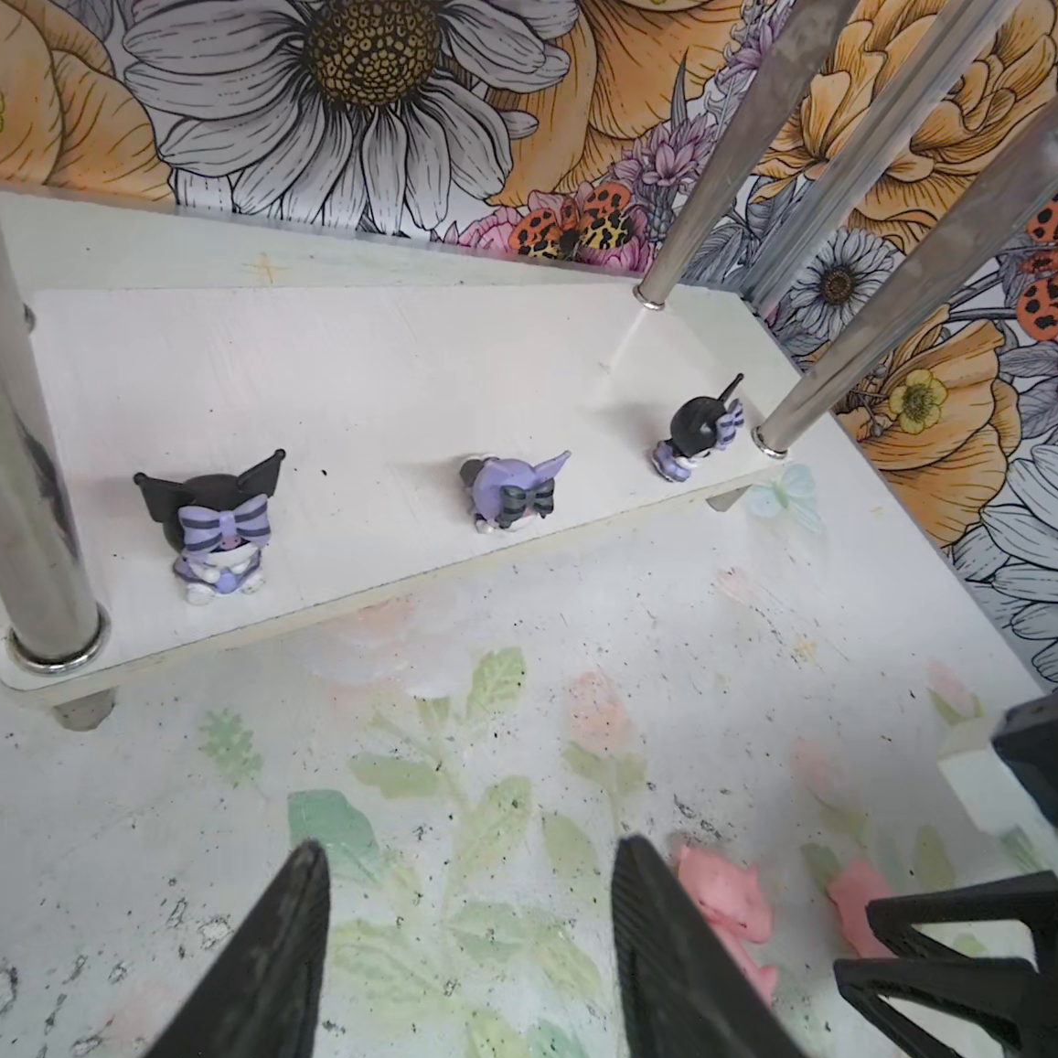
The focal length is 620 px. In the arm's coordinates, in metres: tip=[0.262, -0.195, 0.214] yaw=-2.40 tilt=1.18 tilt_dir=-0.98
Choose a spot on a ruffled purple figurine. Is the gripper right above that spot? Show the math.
Ruffled purple figurine: at (507, 486)
Spot straight below the gripper: (291, 1002)
Offset right in the picture ≈ 0.054 m
Offset up in the picture ≈ 0.180 m
Picture right, in the arm's axes = (cos(yaw), sin(yaw)) = (cos(-2.40), sin(-2.40)) = (-0.737, -0.675)
Picture up, in the arm's axes = (-sin(yaw), cos(yaw)) = (0.675, -0.737)
Move = offset right × picture right + offset up × picture up = 0.054 × (-0.737, -0.675) + 0.180 × (0.675, -0.737) = (0.082, -0.169) m
Goal = tip + move = (0.262, -0.195) + (0.082, -0.169) = (0.344, -0.364) m
Distance to move = √(0.082² + (-0.169)²) = 0.188 m
Lined up (within 0.02 m)? 0.188 ≥ 0.02, so no
